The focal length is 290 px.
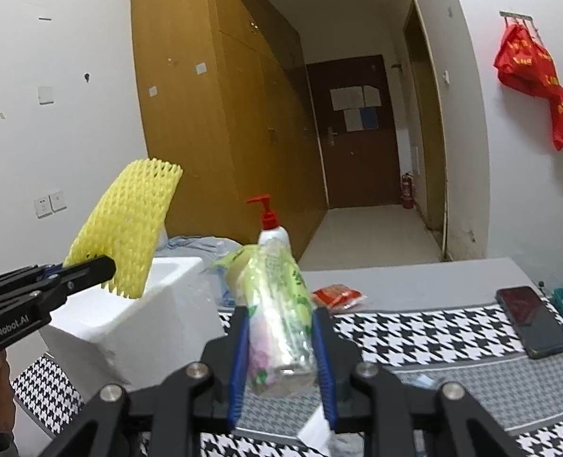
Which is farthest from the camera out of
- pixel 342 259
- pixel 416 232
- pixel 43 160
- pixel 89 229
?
pixel 416 232

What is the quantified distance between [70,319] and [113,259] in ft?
0.41

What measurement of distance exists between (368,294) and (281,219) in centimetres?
171.6

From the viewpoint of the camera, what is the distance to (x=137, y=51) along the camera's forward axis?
144.7 cm

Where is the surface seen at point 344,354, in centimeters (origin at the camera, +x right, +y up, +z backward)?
(2.0, -4.1, -8.6)

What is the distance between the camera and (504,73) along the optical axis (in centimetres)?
81.6

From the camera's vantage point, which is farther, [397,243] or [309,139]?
[309,139]

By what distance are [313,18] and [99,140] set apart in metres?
3.04

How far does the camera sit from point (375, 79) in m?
3.29

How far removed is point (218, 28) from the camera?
4.484 ft

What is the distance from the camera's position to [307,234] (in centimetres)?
287.3

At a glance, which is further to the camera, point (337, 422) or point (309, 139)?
point (309, 139)

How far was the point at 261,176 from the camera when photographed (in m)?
1.89

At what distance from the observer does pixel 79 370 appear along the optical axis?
0.24 meters

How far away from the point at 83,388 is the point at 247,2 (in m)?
2.48

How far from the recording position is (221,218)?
5.412 ft

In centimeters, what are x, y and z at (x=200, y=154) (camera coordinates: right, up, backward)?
(-45.4, 41.6, -155.5)

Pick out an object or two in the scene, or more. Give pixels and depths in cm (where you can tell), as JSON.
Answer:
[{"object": "pump bottle", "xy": [272, 231]}, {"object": "cloth", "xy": [446, 345], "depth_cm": 32.0}, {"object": "crinkly plastic packet", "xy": [280, 321], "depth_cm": 11.3}, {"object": "small red wrapper", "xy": [337, 297], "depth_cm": 45.3}]
